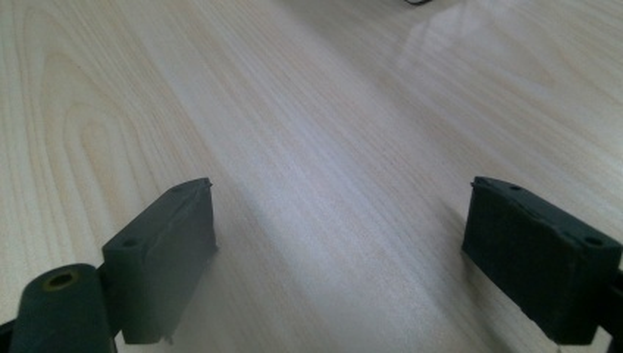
pixel (147,275) z distance from camera (cm)	6.6
range to pixel (395,121) (cm)	16.9
estimated 3D distance, pixel (573,247) to pixel (269,124) (cm)	13.6
